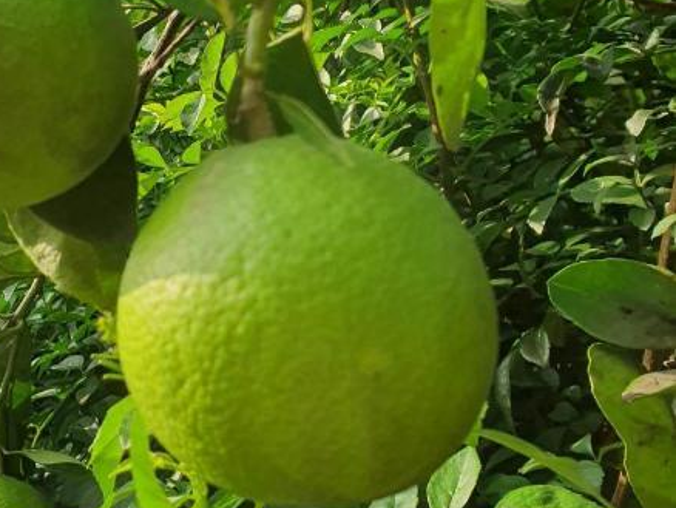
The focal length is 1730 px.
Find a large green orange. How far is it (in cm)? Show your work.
Position in the image: (306, 325)
Edges: (142, 235), (476, 414)
Size in the image = √((476 − 142)² + (414 − 235)²) = 379 px
Real size ≈ 8.0 cm
Depth = focal length × real size / size in the image = 1730 × 8.0 / 379 = 36.5 cm
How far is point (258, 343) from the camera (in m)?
0.36
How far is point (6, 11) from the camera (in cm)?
40.6
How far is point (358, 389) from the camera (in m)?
0.35
